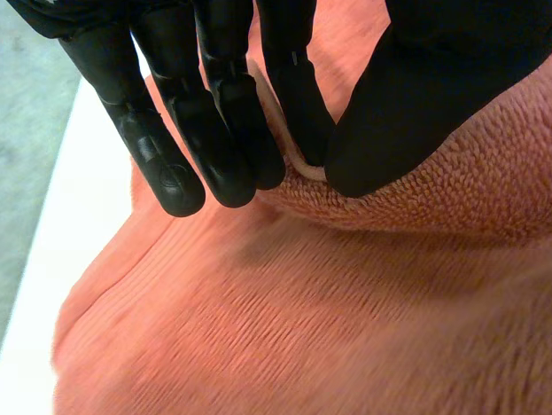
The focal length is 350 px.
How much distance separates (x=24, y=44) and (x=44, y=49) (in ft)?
0.106

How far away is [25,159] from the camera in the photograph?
563 mm

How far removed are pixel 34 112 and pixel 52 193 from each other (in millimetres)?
164

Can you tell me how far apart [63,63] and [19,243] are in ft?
1.178

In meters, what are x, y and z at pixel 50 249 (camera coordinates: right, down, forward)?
(-0.301, 0.056, 0.460)

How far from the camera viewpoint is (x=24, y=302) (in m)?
0.462

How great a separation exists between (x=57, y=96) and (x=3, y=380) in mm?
474

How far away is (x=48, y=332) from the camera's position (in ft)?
1.222

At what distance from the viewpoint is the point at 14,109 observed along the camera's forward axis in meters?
0.572

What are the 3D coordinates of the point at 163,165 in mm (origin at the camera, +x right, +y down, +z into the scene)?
(-39, -14, 119)

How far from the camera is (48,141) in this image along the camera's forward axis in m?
0.599

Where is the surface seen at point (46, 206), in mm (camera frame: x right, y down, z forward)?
(-366, -2, 547)

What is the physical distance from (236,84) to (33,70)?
660 mm

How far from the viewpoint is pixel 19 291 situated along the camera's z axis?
1.648 ft

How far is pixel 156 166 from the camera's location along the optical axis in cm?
11.9

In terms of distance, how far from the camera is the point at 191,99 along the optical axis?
130mm

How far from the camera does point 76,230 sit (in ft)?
1.359
